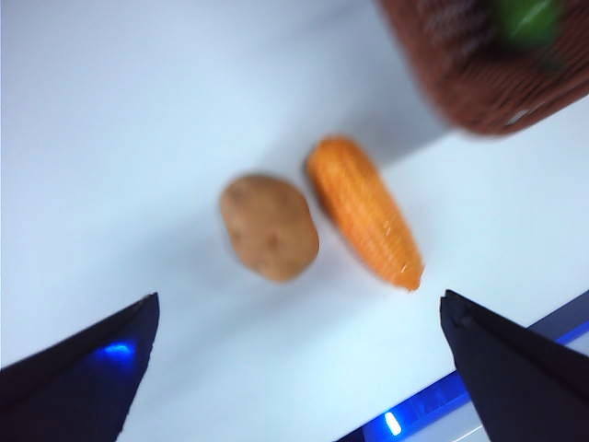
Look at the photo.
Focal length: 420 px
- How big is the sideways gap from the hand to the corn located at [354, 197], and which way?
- 3.9 cm right.
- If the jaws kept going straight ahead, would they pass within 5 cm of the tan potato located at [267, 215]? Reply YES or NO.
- YES.
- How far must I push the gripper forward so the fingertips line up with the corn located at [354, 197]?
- 17.4 cm.
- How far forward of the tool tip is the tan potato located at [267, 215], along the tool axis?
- 15.5 cm.
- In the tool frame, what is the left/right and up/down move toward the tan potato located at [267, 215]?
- 2.3 cm left and 2.5 cm down.
